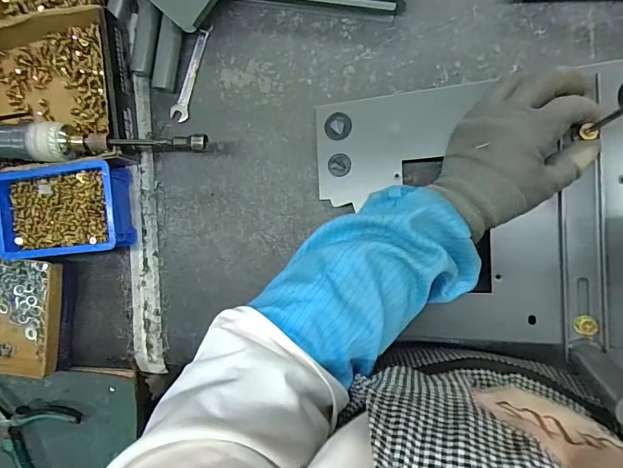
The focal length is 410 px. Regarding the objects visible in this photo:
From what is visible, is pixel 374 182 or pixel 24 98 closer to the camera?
pixel 374 182

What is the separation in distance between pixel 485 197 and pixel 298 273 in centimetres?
16.1

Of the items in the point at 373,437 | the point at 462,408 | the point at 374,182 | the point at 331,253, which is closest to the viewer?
the point at 373,437

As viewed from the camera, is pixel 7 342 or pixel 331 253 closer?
pixel 331 253

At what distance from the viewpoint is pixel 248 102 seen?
0.466 meters

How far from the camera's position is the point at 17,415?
476mm

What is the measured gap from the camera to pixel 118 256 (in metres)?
0.478

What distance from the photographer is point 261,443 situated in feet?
0.691

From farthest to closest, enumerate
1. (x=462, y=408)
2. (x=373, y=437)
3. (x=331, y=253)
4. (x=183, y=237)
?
(x=183, y=237)
(x=331, y=253)
(x=462, y=408)
(x=373, y=437)

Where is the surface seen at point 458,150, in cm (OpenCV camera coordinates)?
(12.5, -7.1, 36.6)

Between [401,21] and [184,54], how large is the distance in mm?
243

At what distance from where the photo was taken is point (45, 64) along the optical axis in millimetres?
484

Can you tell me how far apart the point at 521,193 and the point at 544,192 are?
2.0 cm

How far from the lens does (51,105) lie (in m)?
0.489

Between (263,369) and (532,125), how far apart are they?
271mm

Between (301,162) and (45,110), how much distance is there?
328 millimetres

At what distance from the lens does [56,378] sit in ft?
1.661

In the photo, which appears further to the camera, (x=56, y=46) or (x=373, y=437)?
(x=56, y=46)

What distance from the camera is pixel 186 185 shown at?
474mm

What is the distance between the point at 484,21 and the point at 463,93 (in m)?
0.089

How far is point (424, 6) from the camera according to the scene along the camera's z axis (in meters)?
0.446

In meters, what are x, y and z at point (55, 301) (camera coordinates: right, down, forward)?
(-0.295, 0.078, 0.453)

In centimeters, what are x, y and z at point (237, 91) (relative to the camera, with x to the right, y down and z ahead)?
(-8.5, -16.3, 46.8)
